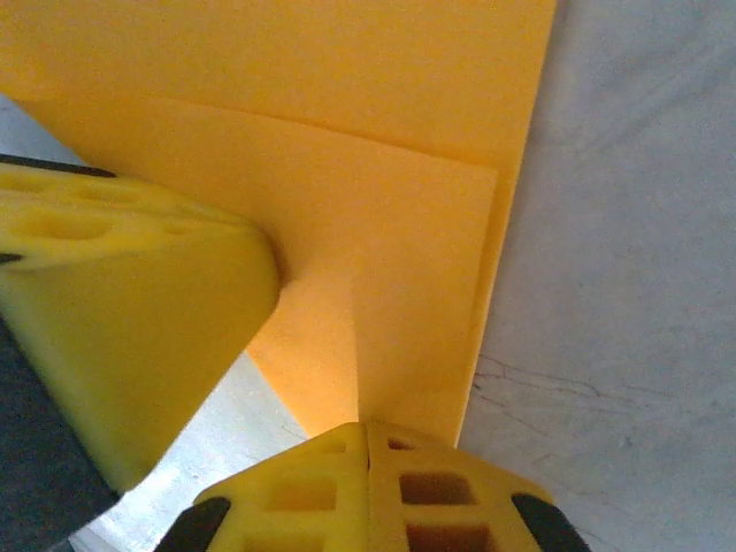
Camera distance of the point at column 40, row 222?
63 millimetres.
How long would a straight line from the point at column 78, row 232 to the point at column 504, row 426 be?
71 millimetres.
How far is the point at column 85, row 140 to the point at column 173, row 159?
26 millimetres.
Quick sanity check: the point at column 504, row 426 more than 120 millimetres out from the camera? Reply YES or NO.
NO.
